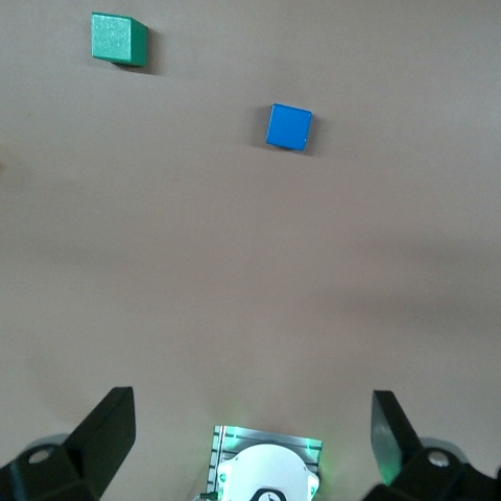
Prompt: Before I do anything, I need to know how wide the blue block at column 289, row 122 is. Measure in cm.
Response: 5.0 cm

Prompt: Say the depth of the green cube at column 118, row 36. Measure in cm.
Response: 47.5 cm

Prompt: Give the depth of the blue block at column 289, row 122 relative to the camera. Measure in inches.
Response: 19.9 in

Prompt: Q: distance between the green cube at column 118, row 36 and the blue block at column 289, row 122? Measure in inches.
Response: 8.9 in

